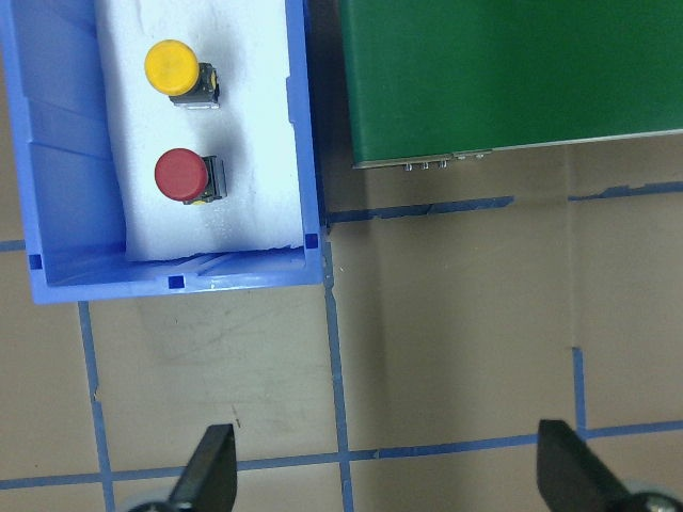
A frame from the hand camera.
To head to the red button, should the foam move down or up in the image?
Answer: down
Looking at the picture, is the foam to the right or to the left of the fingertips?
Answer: left
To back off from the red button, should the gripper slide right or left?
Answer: right
